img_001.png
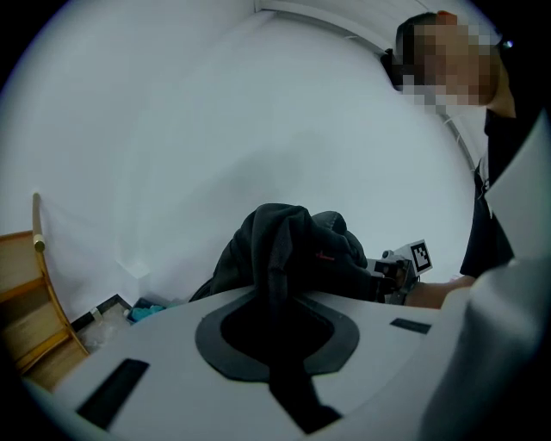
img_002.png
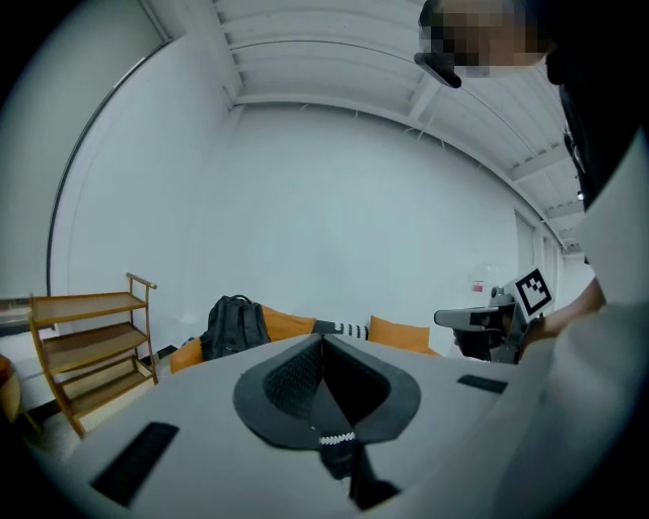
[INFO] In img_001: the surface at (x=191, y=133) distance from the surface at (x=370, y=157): 907 mm
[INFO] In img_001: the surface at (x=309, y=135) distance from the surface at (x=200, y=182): 544 mm
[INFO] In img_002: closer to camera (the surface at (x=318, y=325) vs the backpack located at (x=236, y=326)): the backpack located at (x=236, y=326)
